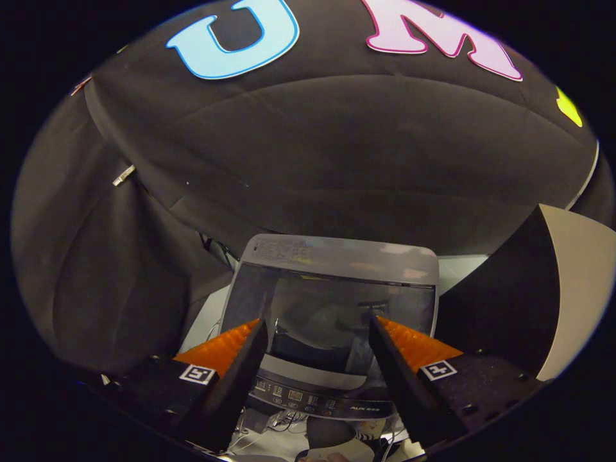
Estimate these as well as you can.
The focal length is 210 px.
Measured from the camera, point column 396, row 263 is 26 cm away.
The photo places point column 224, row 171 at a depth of 58 cm.
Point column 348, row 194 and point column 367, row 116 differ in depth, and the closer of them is point column 367, row 116.
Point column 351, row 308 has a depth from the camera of 26 cm.
